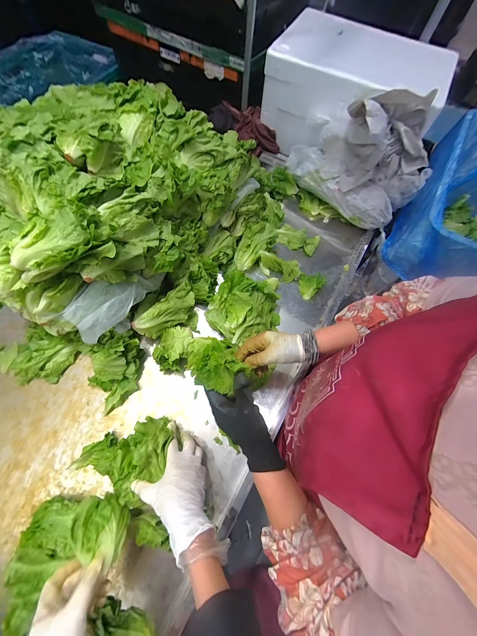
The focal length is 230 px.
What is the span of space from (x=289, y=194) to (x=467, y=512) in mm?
791

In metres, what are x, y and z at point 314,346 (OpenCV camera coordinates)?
(0.125, 0.046, 0.385)

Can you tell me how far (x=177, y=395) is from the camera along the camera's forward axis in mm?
500

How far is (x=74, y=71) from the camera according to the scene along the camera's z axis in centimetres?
101.0

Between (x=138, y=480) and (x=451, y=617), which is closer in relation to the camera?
(x=451, y=617)

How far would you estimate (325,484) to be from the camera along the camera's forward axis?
19.8 cm

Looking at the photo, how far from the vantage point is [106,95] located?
17.45 inches

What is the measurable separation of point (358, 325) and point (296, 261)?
291mm

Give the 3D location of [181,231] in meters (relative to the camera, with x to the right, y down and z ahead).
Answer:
(-0.122, -0.184, 0.498)

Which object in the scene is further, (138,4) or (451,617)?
(138,4)

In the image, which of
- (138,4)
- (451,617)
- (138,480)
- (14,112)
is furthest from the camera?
(138,4)

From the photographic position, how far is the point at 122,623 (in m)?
0.354

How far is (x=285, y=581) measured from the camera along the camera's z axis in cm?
27.4

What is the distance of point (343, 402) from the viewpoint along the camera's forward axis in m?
0.246

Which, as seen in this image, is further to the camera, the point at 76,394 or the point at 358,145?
the point at 358,145

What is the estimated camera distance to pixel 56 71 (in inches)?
39.86

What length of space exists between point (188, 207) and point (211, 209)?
0.159 ft

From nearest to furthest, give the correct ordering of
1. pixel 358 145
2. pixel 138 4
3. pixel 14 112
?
pixel 14 112
pixel 358 145
pixel 138 4

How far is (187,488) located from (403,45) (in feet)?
4.667

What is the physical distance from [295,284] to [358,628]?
21.55 inches

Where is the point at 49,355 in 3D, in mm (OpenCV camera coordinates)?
(-382, 76, 475)

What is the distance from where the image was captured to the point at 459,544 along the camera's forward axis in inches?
5.54

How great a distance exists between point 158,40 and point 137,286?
0.830 meters
